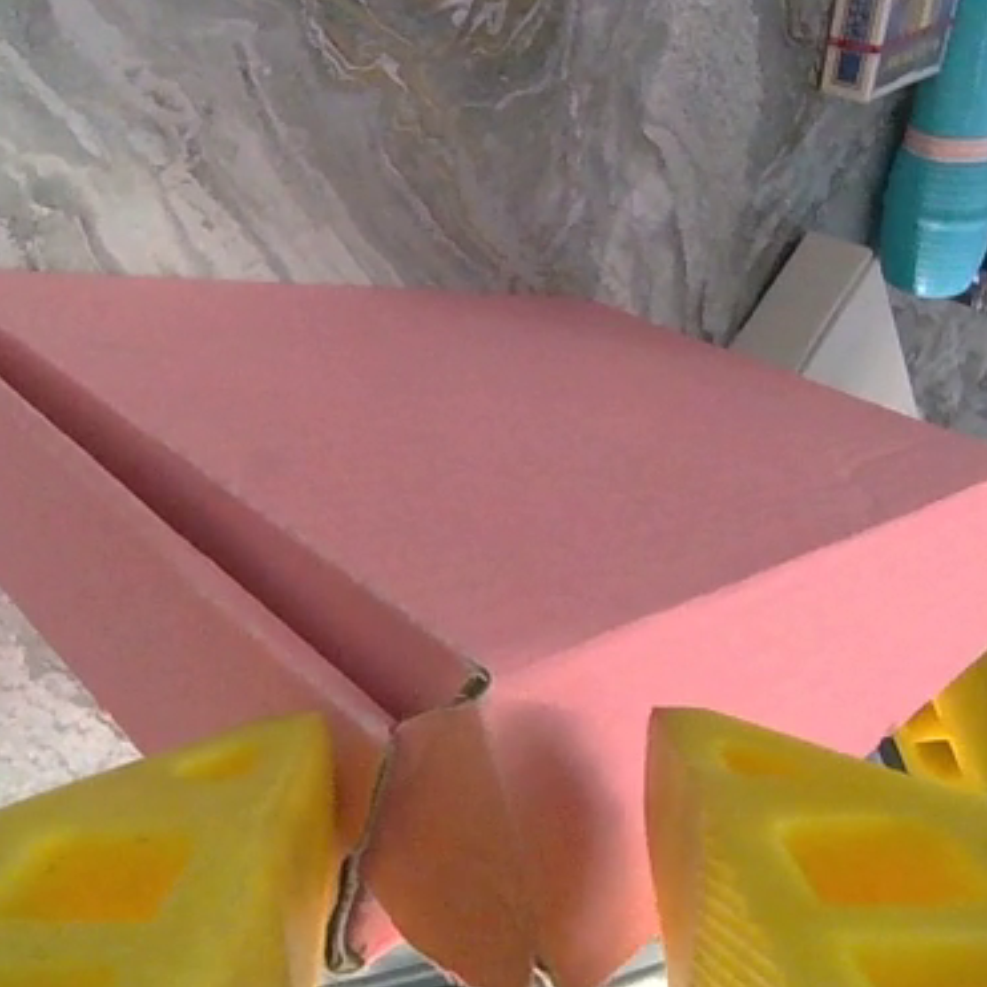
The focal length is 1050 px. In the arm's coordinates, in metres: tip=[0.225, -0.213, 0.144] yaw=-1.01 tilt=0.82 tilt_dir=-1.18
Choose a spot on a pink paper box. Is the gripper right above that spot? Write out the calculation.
Pink paper box: at (474, 528)
Where the gripper would land: (417, 711)
Error right in the picture ≈ 0.022 m
Error up in the picture ≈ 0.000 m
Picture right, in the arm's axes = (cos(yaw), sin(yaw)) = (cos(-1.01), sin(-1.01)) = (0.532, -0.847)
Picture up, in the arm's axes = (-sin(yaw), cos(yaw)) = (0.847, 0.532)
Move = error right · picture right + error up · picture up = 0.022 · (0.532, -0.847) + 0.000 · (0.847, 0.532) = (0.012, -0.019) m
Goal = tip + move = (0.225, -0.213) + (0.012, -0.019) = (0.237, -0.232) m
Distance to move = √(0.012² + (-0.019)²) = 0.022 m
Lined up (within 0.02 m)? 0.022 ≥ 0.02, so no
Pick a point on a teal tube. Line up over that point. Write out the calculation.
Teal tube: at (943, 203)
Where the gripper would land: (417, 711)
Error right in the picture ≈ 0.361 m
Error up in the picture ≈ -0.090 m, after correcting for the viewing angle (in raw pixels, the point is above the landing spot)
Picture right, in the arm's axes = (cos(yaw), sin(yaw)) = (cos(-1.01), sin(-1.01)) = (0.532, -0.847)
Picture up, in the arm's axes = (-sin(yaw), cos(yaw)) = (0.847, 0.532)
Move = error right · picture right + error up · picture up = 0.361 · (0.532, -0.847) + (-0.090) · (0.847, 0.532) = (0.116, -0.354) m
Goal = tip + move = (0.225, -0.213) + (0.116, -0.354) = (0.341, -0.567) m
Distance to move = √(0.116² + (-0.354)²) = 0.373 m
Lined up before moving (within 0.02 m)? 0.373 ≥ 0.02, so no
